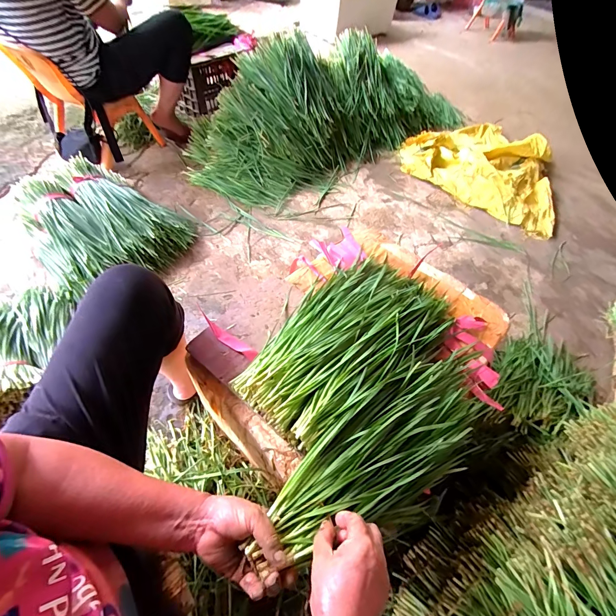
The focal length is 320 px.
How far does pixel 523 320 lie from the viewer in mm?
1093

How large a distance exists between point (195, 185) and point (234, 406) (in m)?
1.093

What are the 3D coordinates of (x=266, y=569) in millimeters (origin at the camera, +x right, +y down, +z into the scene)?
(-42, 267, 326)

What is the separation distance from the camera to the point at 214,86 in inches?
68.03

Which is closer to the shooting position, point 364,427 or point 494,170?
point 364,427

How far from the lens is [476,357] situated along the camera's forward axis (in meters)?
0.636

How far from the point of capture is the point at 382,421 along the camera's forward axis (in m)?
0.476

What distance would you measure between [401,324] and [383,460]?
242 mm

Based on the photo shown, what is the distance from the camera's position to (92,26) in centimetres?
99.8

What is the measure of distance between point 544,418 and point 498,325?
27.9cm

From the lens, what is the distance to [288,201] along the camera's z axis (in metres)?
1.353

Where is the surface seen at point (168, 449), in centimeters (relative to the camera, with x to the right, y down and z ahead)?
(-32.2, 32.6, 73.4)

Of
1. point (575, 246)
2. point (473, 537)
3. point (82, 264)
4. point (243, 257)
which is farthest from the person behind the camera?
point (575, 246)

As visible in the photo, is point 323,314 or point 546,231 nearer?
point 323,314

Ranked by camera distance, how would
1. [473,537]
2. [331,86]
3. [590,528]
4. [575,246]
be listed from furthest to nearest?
[331,86]
[575,246]
[473,537]
[590,528]

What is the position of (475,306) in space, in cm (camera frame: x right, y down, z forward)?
(37.8, -0.2, 71.9)

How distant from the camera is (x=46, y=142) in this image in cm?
130.7

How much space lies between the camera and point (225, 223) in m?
1.251

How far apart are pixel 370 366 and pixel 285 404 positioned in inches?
6.02

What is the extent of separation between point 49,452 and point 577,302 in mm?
1517

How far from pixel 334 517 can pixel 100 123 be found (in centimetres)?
148.1

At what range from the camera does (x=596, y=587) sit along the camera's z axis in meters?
0.426

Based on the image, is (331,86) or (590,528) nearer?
(590,528)
